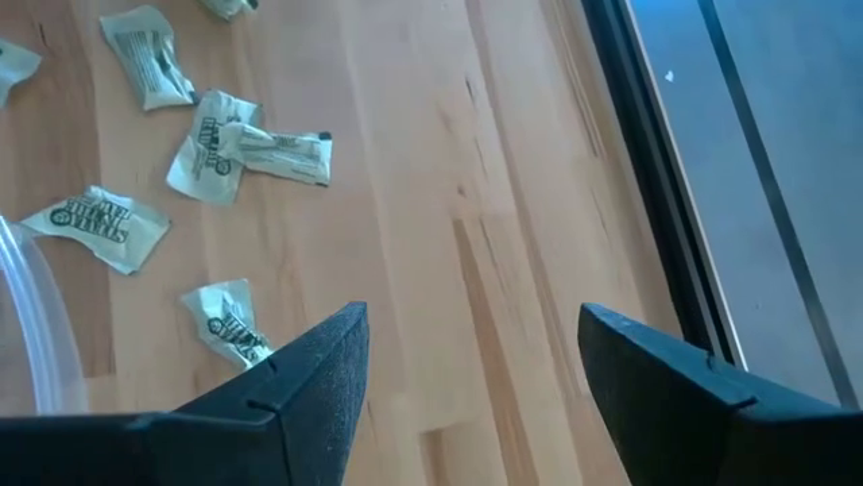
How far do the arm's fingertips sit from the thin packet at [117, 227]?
19.8 centimetres
